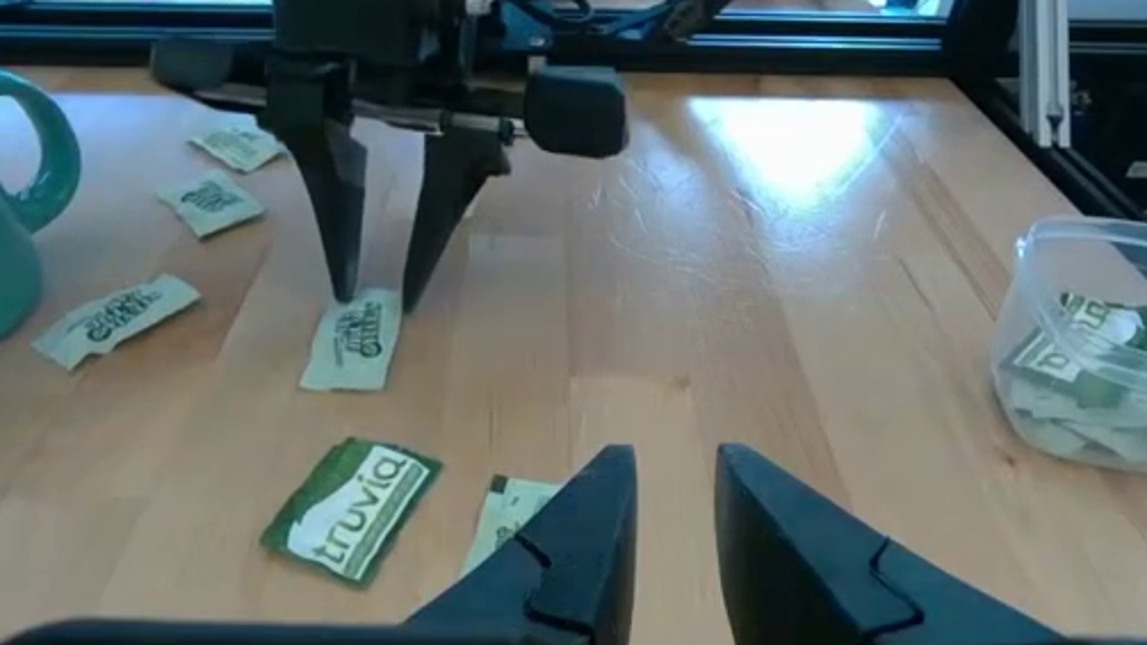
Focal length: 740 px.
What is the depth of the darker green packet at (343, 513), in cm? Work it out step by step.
True size ~ 4.7 cm
Edge pixels: (310, 565), (389, 444)
Apparent size = sqrt((389 - 310)**2 + (565 - 444)**2) = 145 px
Depth = focal length * true size / apparent size = 740 * 4.7 / 145 = 24.0 cm
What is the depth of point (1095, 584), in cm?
22.7
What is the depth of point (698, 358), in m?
0.30
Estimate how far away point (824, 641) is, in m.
0.06
